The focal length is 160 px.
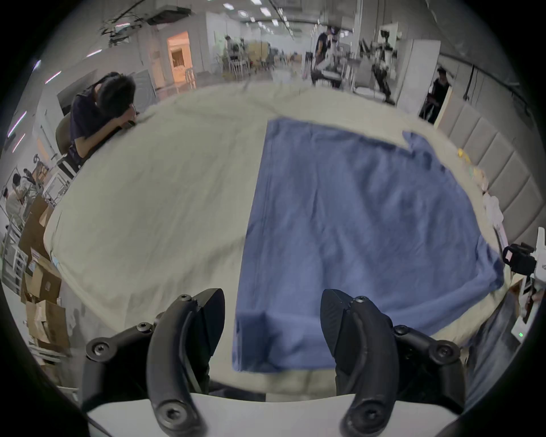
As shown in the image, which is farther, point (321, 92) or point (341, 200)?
point (321, 92)

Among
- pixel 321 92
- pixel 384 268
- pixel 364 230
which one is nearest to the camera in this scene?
pixel 384 268

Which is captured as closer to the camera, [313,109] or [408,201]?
[408,201]

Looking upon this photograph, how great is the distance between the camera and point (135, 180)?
0.251 metres

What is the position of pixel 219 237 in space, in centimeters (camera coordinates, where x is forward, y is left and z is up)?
(18.9, 6.5, -2.2)

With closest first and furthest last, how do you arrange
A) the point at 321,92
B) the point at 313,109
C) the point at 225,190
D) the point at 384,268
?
the point at 384,268 < the point at 225,190 < the point at 313,109 < the point at 321,92

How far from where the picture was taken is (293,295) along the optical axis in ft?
0.503

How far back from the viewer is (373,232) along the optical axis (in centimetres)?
19.8

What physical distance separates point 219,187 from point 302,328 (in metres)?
0.215

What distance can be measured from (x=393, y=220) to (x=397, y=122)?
2.094 ft

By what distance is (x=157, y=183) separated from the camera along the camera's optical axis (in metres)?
0.243

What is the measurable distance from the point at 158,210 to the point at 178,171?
0.293 feet

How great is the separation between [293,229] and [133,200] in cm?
28.3

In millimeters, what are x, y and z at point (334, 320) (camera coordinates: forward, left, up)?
(81, -37, -61)

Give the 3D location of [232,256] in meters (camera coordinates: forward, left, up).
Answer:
(0.176, 0.046, -0.042)

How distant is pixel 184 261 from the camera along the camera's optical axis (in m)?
0.170

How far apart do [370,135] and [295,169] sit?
0.301m

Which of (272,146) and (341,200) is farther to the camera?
(272,146)

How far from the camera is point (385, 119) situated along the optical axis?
0.487m

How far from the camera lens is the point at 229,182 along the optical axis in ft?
0.788

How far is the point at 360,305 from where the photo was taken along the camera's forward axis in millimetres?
70

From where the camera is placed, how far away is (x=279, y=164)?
10.36 inches

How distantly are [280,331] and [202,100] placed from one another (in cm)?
79.0
